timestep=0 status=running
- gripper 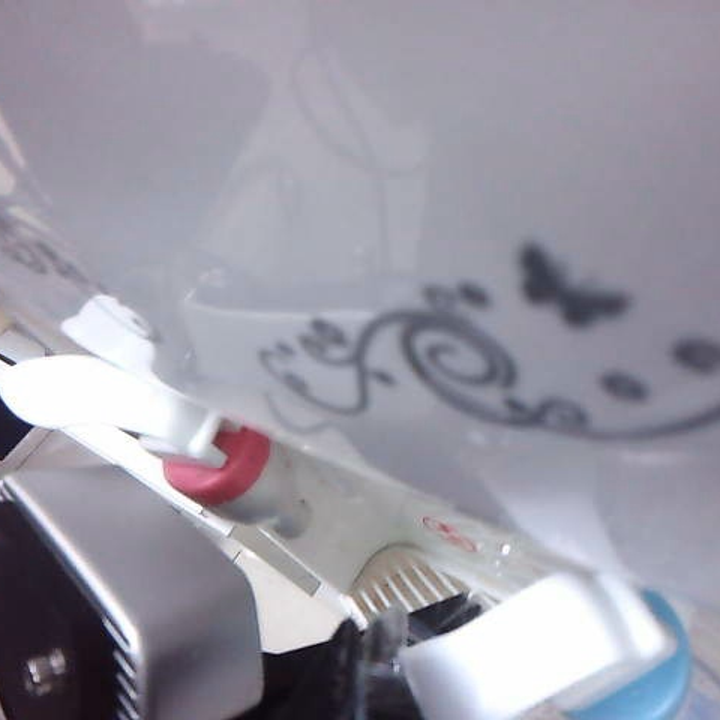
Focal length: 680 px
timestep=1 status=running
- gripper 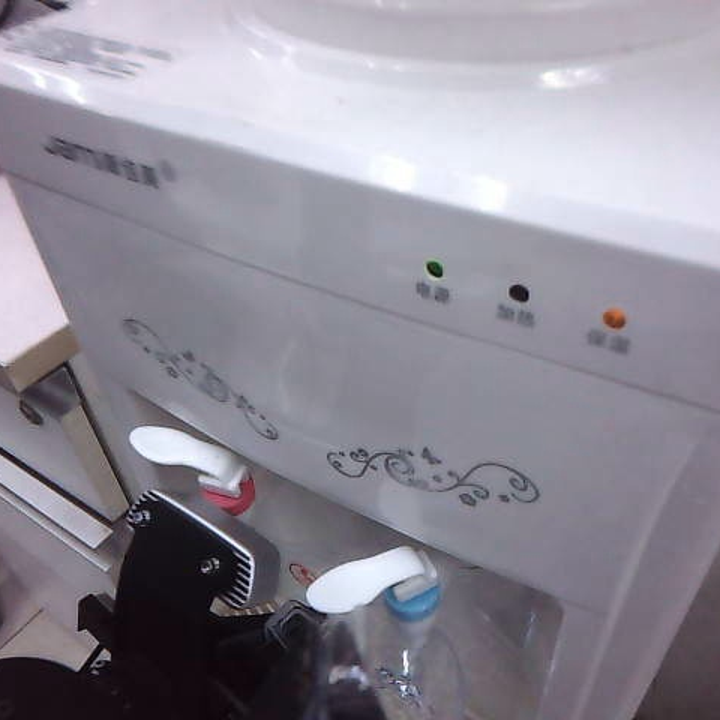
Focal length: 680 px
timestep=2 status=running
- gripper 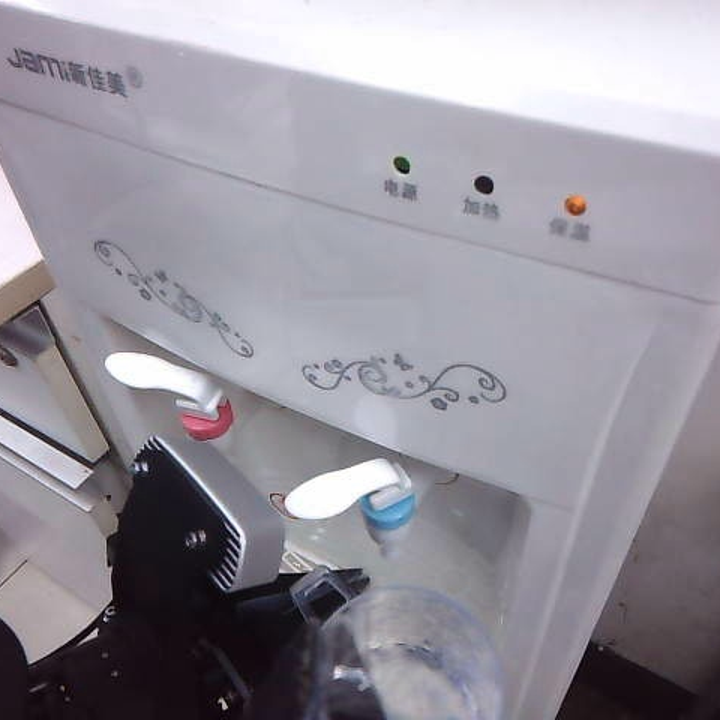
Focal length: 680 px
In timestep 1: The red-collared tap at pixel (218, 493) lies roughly 24.5 cm from the fingertips.
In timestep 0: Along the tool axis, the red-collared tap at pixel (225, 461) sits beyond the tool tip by 6.3 cm.
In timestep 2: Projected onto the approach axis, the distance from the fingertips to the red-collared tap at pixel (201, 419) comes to 20.6 cm.
